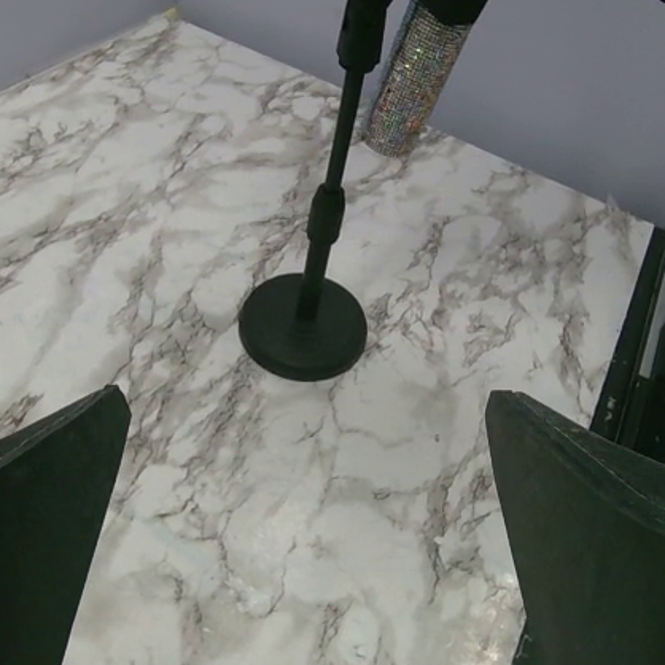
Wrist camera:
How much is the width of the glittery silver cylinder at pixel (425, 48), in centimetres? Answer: My estimate is 3.6 cm.
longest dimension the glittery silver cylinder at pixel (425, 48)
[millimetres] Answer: About 87 mm, I think.
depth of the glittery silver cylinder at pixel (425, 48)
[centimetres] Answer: Roughly 35.0 cm from the viewpoint.
